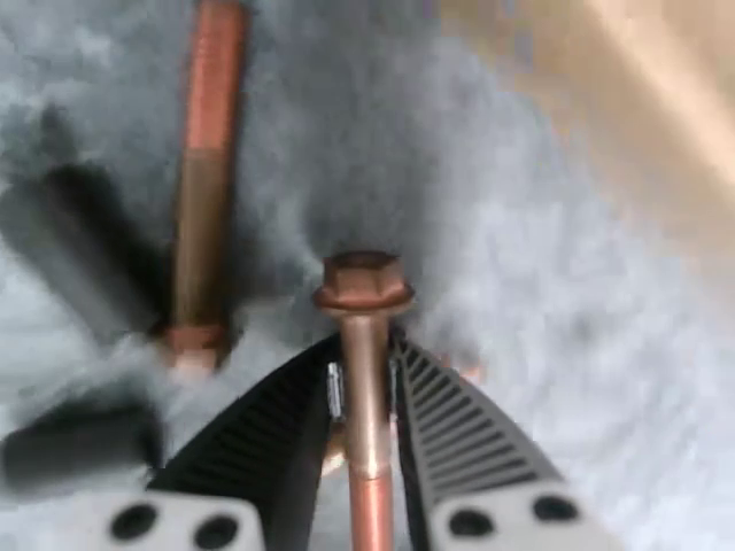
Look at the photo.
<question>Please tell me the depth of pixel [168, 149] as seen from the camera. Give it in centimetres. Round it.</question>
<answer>Pixel [168, 149] sits about 11 cm away.</answer>
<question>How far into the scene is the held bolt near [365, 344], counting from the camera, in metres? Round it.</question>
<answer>Around 0.11 m.</answer>
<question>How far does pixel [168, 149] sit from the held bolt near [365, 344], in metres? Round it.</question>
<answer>~0.06 m</answer>
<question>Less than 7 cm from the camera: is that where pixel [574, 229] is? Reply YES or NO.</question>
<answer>NO.</answer>
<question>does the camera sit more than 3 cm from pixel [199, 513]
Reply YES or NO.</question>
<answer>YES.</answer>
